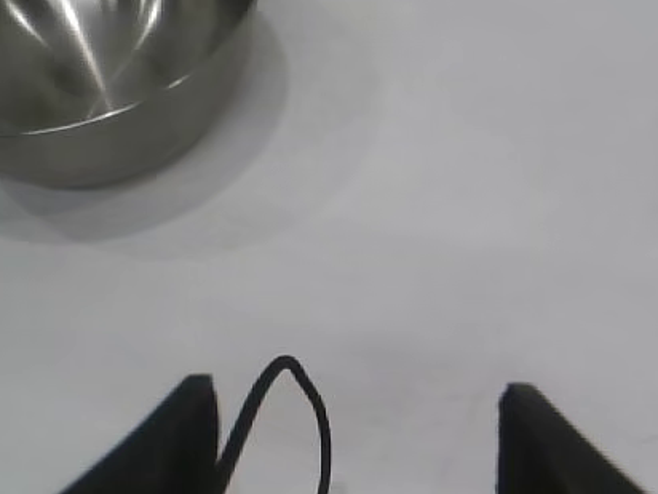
Does point (195, 486) or point (360, 309) sit farther from the camera? Return JSON.
Answer: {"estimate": "point (360, 309)"}
How far off is point (562, 310) from whoever took this picture? Measure in m. Return JSON.
Answer: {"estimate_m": 0.342}
Find the depth of point (459, 370). Measure in m. Return JSON.
Answer: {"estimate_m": 0.332}
